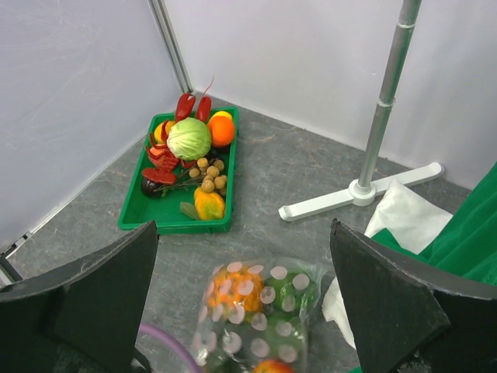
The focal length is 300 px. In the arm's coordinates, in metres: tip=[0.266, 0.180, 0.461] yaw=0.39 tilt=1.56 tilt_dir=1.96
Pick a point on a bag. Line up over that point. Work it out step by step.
Bag: pixel (258, 305)
Where the gripper would land: (283, 364)
Error right in the image ≈ -0.030 m
Error up in the image ≈ 0.076 m
Image right, in the arm's axes = (cos(yaw), sin(yaw)) = (cos(0.39), sin(0.39)) = (0.925, 0.380)
Image up, in the arm's axes = (-sin(yaw), cos(yaw)) = (-0.380, 0.925)
Move = error right × image right + error up × image up = -0.030 × (0.925, 0.380) + 0.076 × (-0.380, 0.925) = (-0.057, 0.059) m
Goal = tip + move = (0.266, 0.180) + (-0.057, 0.059) = (0.209, 0.239) m
Length of the move = √((-0.057)² + 0.059²) = 0.082 m
Already lined up (within 0.02 m)? 0.082 ≥ 0.02, so no
